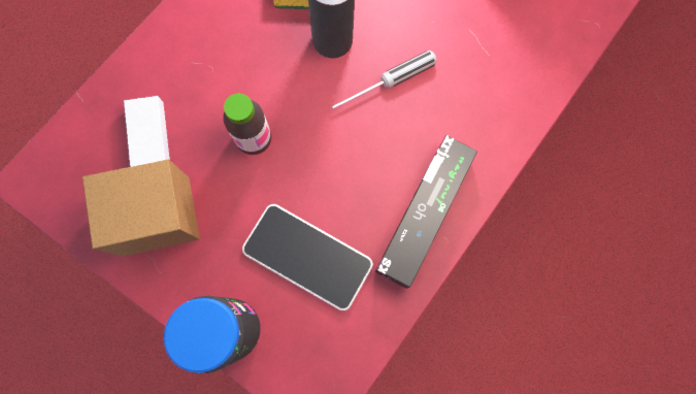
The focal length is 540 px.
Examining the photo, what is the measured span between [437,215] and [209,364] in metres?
0.295

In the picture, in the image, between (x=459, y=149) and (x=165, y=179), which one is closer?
(x=165, y=179)

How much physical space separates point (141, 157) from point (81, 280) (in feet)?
2.491

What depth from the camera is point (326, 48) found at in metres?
0.678

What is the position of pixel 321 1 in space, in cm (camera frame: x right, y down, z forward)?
(-2.8, -20.8, 57.7)

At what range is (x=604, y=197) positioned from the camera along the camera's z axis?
4.371 ft

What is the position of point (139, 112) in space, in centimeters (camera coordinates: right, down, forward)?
(-25.0, -10.1, 66.1)

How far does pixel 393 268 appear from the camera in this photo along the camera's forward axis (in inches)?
24.08

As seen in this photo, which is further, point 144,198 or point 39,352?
point 39,352

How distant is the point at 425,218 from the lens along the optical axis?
62.4cm

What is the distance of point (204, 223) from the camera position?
0.658 meters

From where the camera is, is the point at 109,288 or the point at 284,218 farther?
the point at 109,288

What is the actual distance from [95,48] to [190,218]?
972 millimetres

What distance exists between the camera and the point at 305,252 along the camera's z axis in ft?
2.113

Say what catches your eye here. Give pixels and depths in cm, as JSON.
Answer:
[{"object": "phone", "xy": [307, 257], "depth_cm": 64.3}, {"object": "can", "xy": [331, 7], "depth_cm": 58.3}, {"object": "screwdriver", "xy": [401, 72], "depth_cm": 68.1}, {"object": "box", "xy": [140, 208], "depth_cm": 57.6}]

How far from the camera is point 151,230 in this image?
1.875ft

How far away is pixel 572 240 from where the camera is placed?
1308mm

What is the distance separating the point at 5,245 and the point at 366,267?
1.035 metres
